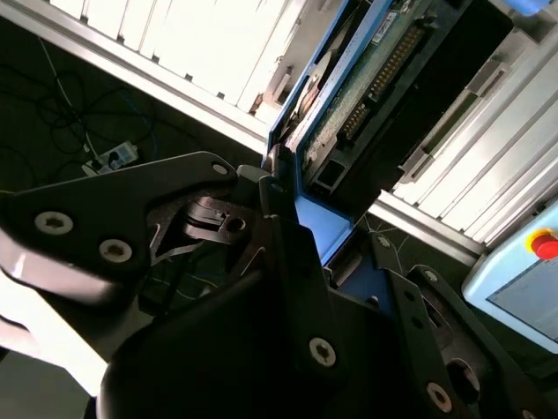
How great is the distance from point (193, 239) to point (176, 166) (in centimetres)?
2.3

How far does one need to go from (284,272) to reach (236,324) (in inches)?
0.64

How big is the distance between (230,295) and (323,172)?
68mm

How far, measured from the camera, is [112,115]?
1.260 metres

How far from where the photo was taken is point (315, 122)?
160mm

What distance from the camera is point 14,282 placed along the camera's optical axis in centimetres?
6.5

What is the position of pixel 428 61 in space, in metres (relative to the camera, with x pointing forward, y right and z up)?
(0.109, 0.047, 0.047)

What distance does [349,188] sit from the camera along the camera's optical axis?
0.432 ft

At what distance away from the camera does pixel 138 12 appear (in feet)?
1.156

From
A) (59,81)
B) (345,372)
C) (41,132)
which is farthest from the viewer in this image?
(41,132)

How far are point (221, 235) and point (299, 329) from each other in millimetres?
49

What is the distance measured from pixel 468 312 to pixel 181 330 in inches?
3.61

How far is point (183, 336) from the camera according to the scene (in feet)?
0.209

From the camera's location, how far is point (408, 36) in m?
0.110

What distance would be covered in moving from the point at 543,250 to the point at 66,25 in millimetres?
590

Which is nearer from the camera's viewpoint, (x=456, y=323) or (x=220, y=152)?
(x=456, y=323)

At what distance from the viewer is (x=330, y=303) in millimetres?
80

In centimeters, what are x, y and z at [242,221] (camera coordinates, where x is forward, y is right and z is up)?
(11.2, -1.2, -0.4)

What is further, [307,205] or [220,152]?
[220,152]

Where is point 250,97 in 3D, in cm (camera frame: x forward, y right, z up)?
(39.0, -3.2, 12.5)

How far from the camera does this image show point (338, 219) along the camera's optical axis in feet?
0.435

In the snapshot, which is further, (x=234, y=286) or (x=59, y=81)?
(x=59, y=81)

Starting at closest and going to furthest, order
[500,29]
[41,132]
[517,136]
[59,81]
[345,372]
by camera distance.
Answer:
1. [345,372]
2. [500,29]
3. [517,136]
4. [59,81]
5. [41,132]
